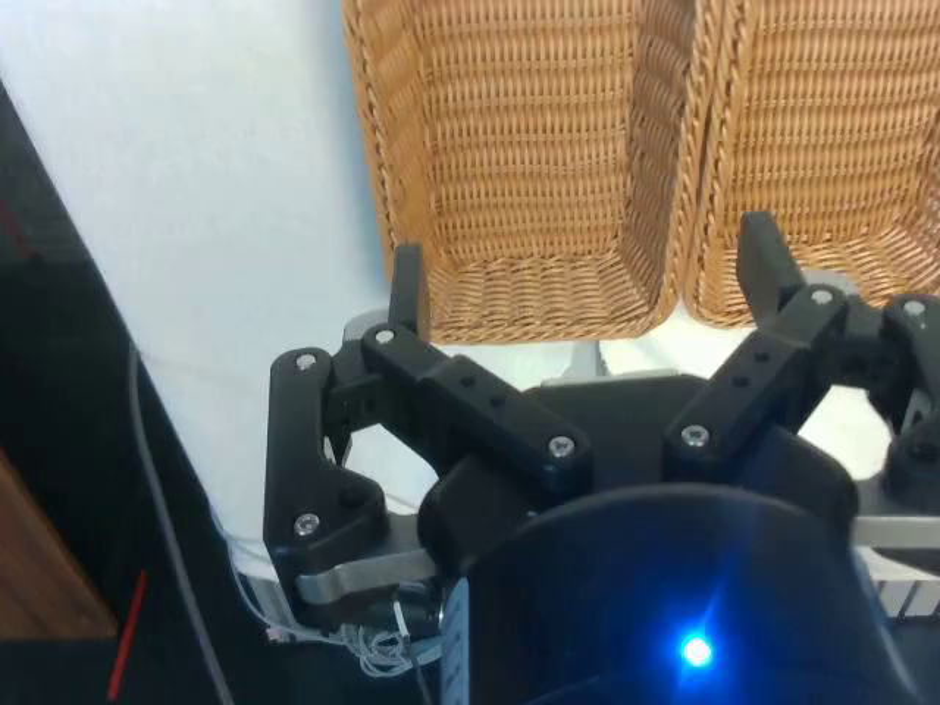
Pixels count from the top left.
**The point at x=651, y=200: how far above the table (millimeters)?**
20 mm.

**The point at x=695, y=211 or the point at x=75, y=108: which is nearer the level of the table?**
The point at x=75, y=108.

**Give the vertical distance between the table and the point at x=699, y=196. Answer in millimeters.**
41 mm.

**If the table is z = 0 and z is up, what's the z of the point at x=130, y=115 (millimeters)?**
0 mm.

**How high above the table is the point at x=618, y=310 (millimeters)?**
39 mm.

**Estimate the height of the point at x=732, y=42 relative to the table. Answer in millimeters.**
43 mm.

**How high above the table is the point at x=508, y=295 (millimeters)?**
26 mm.

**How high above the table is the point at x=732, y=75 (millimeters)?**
44 mm.

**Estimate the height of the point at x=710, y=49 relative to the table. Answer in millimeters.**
43 mm.

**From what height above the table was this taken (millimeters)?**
512 mm.

